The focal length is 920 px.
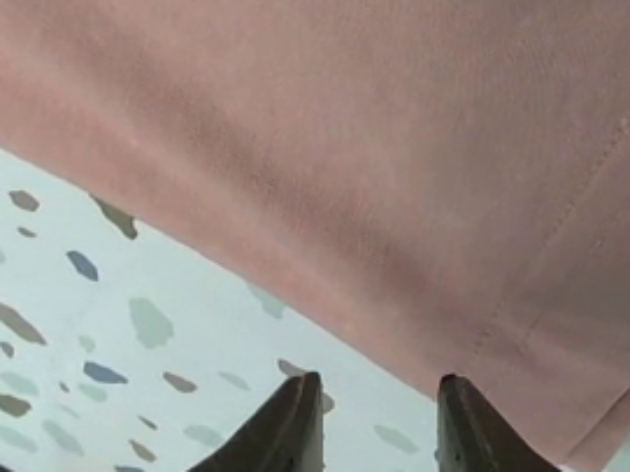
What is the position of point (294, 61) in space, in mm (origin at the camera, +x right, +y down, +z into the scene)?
(-3, -27, 146)

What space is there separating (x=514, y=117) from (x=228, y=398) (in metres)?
0.136

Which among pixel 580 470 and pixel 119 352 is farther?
pixel 119 352

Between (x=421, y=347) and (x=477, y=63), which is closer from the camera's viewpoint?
(x=477, y=63)

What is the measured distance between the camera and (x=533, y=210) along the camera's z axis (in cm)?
13.8

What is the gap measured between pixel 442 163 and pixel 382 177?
0.54 inches

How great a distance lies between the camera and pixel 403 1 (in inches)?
4.97

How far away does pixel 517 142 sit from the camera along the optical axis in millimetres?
131

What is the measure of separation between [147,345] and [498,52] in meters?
0.146

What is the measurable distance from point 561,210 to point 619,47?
2.9cm

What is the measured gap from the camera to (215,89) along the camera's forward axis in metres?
0.161

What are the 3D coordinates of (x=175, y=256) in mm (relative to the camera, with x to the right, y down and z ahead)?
(-31, 5, 206)

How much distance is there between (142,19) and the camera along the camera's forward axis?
15.8 centimetres

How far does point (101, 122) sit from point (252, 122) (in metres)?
0.038

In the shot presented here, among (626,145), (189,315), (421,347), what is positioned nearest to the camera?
(626,145)

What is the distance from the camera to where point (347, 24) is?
134 millimetres

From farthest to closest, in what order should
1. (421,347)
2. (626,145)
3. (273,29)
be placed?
(421,347)
(273,29)
(626,145)

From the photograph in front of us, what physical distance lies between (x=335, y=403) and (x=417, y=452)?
0.075ft

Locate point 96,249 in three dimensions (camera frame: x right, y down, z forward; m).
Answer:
(-0.051, 0.003, 0.218)

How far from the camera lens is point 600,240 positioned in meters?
0.135

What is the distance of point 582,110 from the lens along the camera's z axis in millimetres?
122

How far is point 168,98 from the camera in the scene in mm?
168

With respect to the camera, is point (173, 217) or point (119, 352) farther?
point (119, 352)
